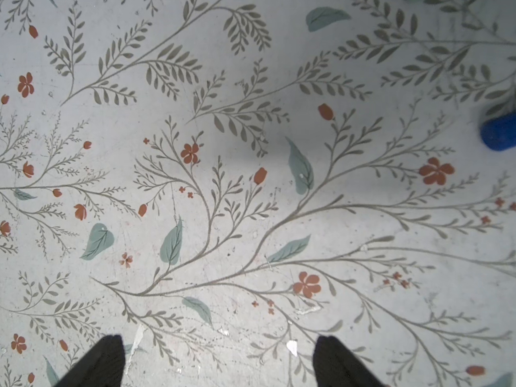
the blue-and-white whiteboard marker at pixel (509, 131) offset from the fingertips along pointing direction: 64mm
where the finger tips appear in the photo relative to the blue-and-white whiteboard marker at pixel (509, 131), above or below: Below
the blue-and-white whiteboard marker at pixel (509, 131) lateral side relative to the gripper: Right
